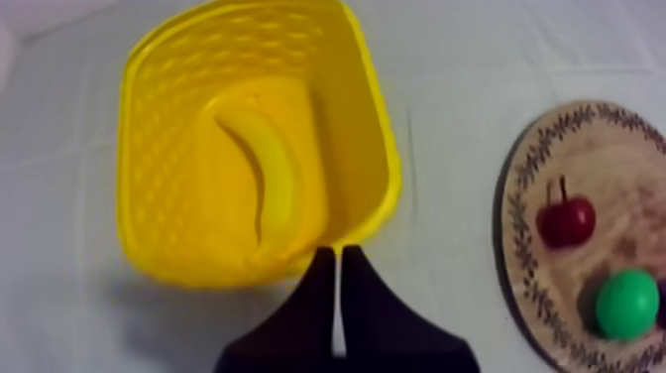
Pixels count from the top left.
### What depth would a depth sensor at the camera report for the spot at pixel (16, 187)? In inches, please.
The spot at pixel (16, 187) has a depth from the camera of 14.4 inches.

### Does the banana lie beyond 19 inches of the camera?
No.

